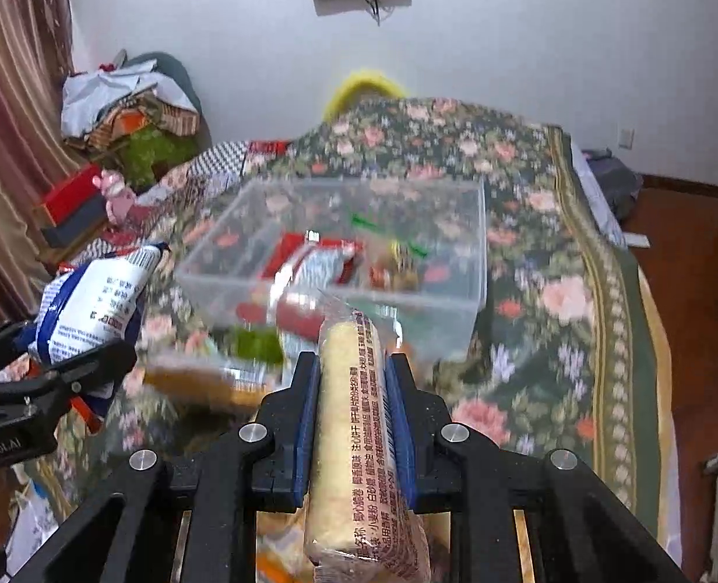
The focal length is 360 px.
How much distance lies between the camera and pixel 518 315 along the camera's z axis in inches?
11.14

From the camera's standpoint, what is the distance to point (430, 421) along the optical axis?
86mm

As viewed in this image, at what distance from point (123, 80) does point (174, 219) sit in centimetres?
108.8

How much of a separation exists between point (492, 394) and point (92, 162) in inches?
76.83

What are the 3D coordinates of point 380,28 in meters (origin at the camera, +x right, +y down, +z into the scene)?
(0.101, -1.098, 1.220)

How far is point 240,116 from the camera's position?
1616 millimetres

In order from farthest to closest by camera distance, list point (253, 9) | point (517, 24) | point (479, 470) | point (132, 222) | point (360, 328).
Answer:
point (253, 9)
point (517, 24)
point (132, 222)
point (360, 328)
point (479, 470)

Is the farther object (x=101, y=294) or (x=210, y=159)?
(x=210, y=159)

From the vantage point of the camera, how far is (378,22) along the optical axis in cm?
120.0

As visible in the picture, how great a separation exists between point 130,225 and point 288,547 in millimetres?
1134

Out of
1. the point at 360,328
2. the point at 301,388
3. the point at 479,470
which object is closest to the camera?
the point at 479,470

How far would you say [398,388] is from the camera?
10.0 cm

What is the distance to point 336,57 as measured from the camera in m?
1.35

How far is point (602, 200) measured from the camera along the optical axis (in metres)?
0.54

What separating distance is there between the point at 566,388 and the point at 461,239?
17.7 centimetres

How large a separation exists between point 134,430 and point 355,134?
635 mm

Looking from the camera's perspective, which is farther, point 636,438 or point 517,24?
point 517,24

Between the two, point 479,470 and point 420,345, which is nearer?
point 479,470

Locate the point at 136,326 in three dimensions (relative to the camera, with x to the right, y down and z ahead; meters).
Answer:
(-0.119, 0.020, 0.167)

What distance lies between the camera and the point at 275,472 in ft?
0.23

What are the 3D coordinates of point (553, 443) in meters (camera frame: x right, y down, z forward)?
(0.138, 0.108, 0.212)

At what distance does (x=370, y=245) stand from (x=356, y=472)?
240 millimetres

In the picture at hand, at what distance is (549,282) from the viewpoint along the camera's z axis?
0.30 meters
